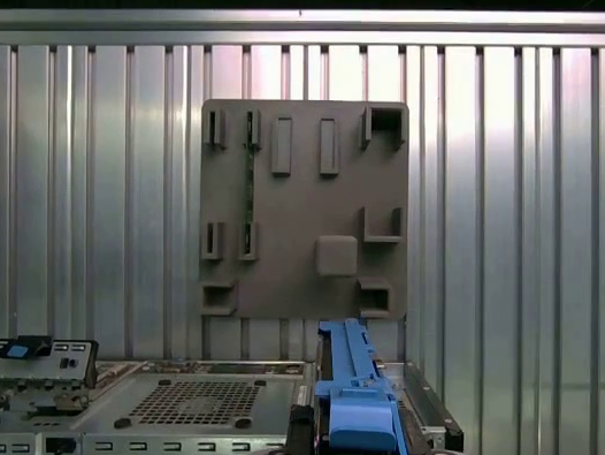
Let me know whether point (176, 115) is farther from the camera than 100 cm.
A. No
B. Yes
A.
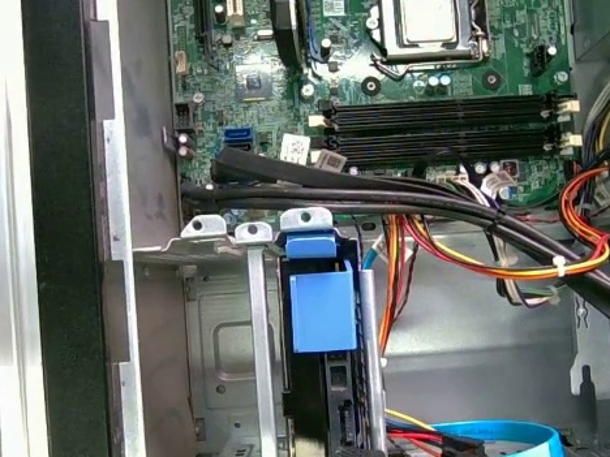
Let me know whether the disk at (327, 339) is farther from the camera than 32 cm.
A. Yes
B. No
B.
